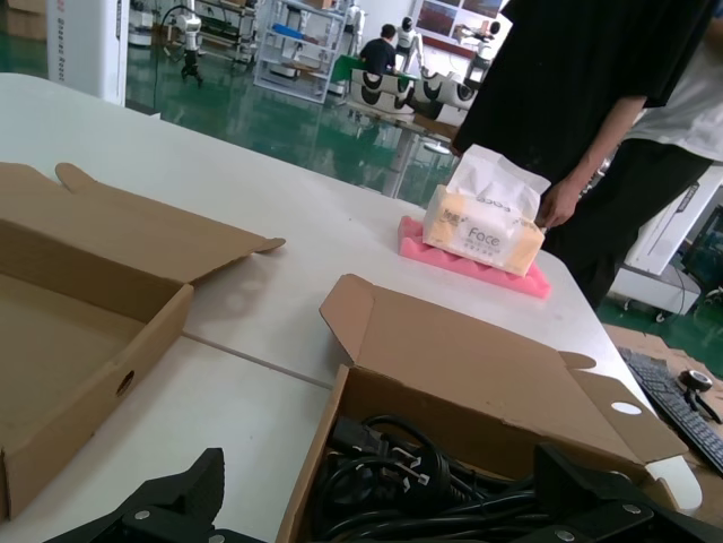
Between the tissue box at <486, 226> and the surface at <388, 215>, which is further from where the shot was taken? surface at <388, 215>
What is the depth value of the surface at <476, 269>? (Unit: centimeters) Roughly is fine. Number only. 65
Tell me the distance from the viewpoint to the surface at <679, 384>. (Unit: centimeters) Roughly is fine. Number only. 126
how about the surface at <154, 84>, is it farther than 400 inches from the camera no
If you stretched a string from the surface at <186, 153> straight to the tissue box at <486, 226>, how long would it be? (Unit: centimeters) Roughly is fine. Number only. 55
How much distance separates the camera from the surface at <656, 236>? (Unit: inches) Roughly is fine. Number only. 90
